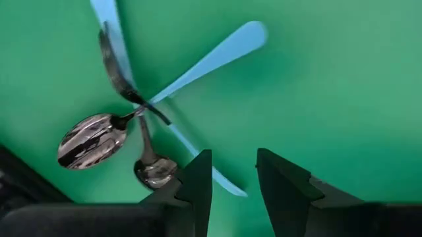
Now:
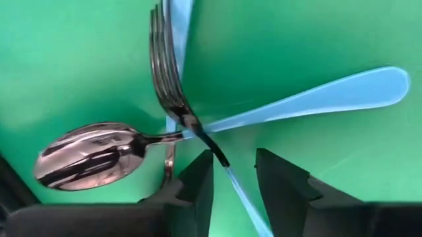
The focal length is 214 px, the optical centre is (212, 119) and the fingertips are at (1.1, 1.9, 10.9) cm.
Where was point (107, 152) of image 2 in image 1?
[101, 131]
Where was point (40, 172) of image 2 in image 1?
[62, 155]
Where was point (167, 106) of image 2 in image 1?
[119, 92]
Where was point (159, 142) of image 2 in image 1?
[133, 117]
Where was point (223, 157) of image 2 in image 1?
[166, 119]
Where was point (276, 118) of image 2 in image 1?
[196, 78]
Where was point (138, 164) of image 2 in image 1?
[124, 136]
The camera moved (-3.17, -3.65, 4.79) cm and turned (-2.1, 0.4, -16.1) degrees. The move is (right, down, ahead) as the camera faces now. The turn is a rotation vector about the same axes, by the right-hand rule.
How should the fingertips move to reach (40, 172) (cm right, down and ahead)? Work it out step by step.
In image 1: (62, 155)
Lens distortion: small
Without the rotation = (62, 155) rotated by (2.1, -0.4, 16.1) degrees = (57, 104)
Shift in y = 104 - 172 = -68 px
Pixels from centre = 104 - 119 = -15 px
Depth = (focal length · move down - pixels from centre · move ahead) / shift = (214 · (-3.65) - (-15) · 4.79) / (-68) = (-781.1 - (-71.85)) / (-68) = -709.25 / (-68) = 10.4 cm
Right of the camera = (x - centre x) · depth / focal length = (40 - 212) · 10.4 / 214 = -8.4 cm
Down from the camera = (y - centre y) · depth / focal length = (172 - 119) · 10.4 / 214 = 2.6 cm
Offset = (right, down, depth) - fingertips = (-8.4, 2.6, 10.4) - (1.1, 1.9, 10.9) = (-9.5, 0.7, -0.5) cm
If I closed now, would that point be between the fingertips? no
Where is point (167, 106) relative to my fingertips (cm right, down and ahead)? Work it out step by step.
In image 1: (119, 92)
Lens distortion: small
Without the rotation = (119, 92) rotated by (2.1, -0.4, 16.1) degrees = (129, 59)
Shift in y = 59 - 106 = -47 px
Pixels from centre = 59 - 119 = -60 px
Depth = (focal length · move down - pixels from centre · move ahead) / shift = (214 · (-3.65) - (-60) · 4.79) / (-47) = (-781.1 - (-287.4)) / (-47) = -493.7 / (-47) = 10.5 cm
Right of the camera = (x - centre x) · depth / focal length = (167 - 212) · 10.5 / 214 = -2.2 cm
Down from the camera = (y - centre y) · depth / focal length = (106 - 119) · 10.5 / 214 = -0.6 cm
Offset = (right, down, depth) - fingertips = (-2.2, -0.6, 10.5) - (1.1, 1.9, 10.9) = (-3.3, -2.5, -0.4) cm
If I closed now, would that point be between the fingertips? no
